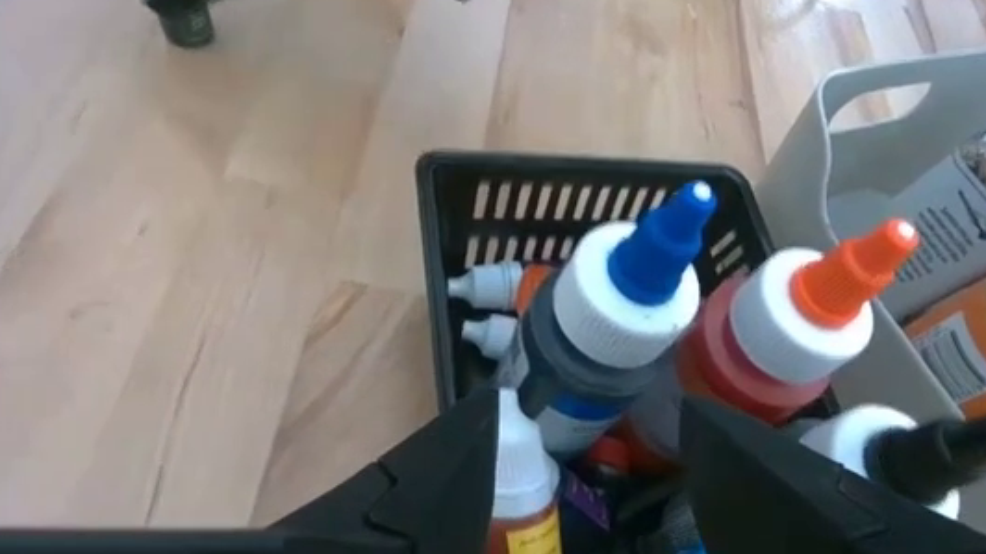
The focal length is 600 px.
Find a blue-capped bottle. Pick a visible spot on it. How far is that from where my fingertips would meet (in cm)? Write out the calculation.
Where the fingertips would meet: pixel (604, 412), depth: about 10.9 cm
Blue-capped bottle: pixel (614, 306), depth: about 11.4 cm
Forward = object depth - fingertip depth = 11.4 - 10.9 = 0.5 cm
Right of the fingertips: about 0.2 cm
Down from the fingertips: about -1.9 cm
Total distance = sqrt(forward^2 + right^2 + down^2) = sqrt(0.5^2 + 0.2^2 + (-1.9)^2) = 2.0 cm
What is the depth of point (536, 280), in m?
0.20
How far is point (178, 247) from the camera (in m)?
0.20
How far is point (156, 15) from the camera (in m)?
0.25
